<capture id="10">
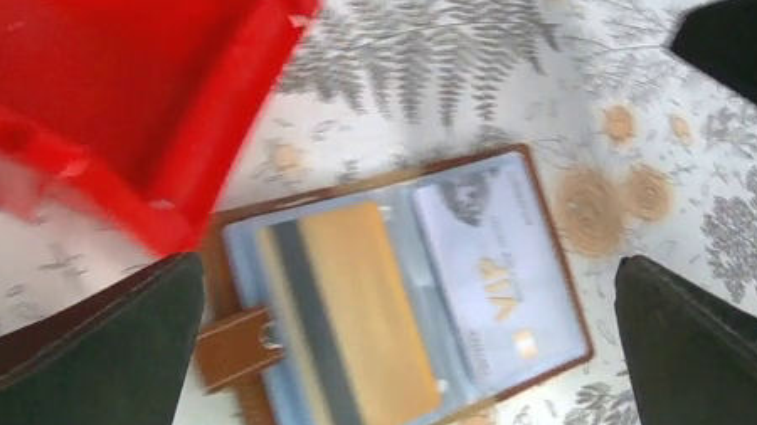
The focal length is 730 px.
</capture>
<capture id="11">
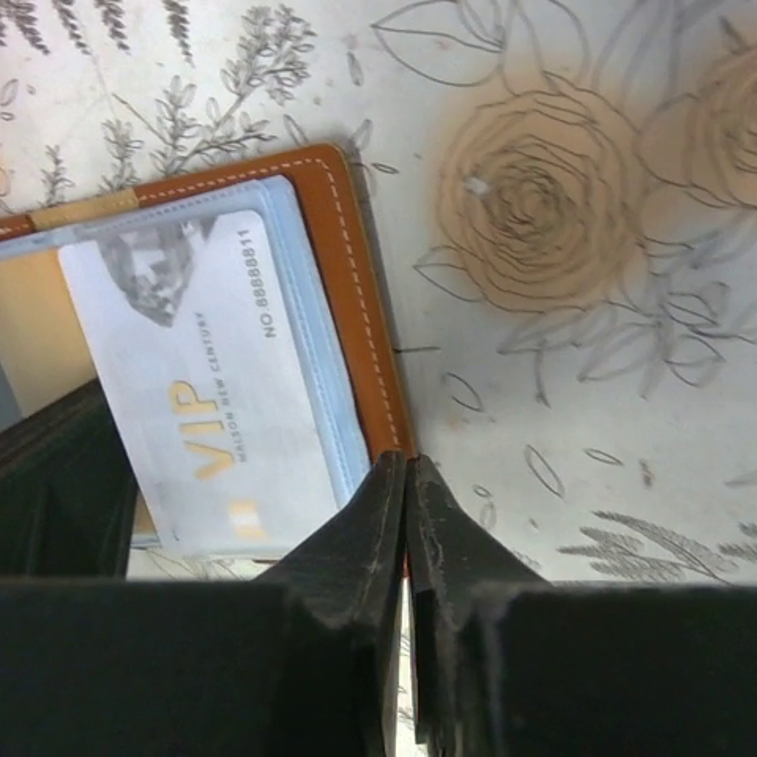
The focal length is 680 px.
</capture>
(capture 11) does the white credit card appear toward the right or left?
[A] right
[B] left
B
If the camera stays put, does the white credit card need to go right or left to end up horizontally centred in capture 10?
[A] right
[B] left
B
